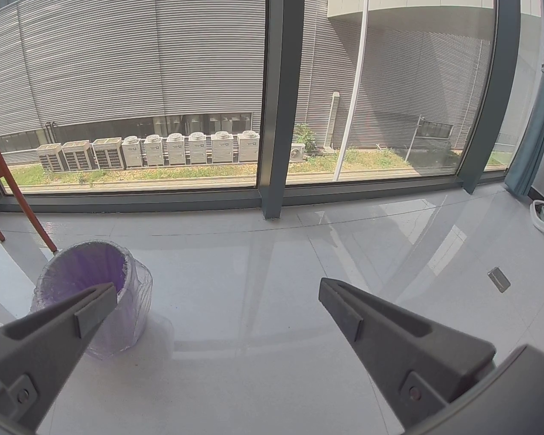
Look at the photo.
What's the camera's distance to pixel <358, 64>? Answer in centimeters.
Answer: about 75.6 centimeters
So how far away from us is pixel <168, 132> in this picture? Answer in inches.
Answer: about 29.4 inches
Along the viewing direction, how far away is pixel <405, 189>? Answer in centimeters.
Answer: about 116.5 centimeters
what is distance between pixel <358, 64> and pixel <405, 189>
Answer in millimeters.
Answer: about 707 millimeters
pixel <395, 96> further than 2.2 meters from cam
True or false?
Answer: false
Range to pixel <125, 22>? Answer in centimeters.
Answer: about 44.1 centimeters
